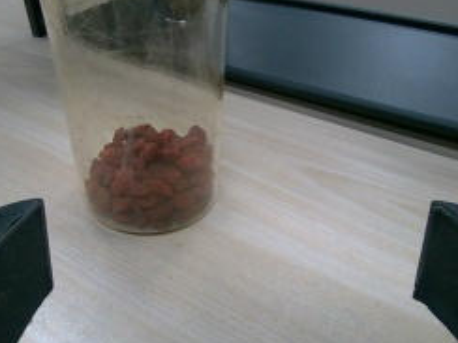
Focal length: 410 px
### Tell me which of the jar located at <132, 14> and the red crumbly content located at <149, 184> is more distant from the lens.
Between the jar located at <132, 14> and the red crumbly content located at <149, 184>, the object deeper in the scene is the red crumbly content.

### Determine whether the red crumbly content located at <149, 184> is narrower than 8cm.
Yes.

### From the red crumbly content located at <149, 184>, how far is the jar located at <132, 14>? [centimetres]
In the real scene, the red crumbly content located at <149, 184> and the jar located at <132, 14> are separated by 6.4cm, point to point.

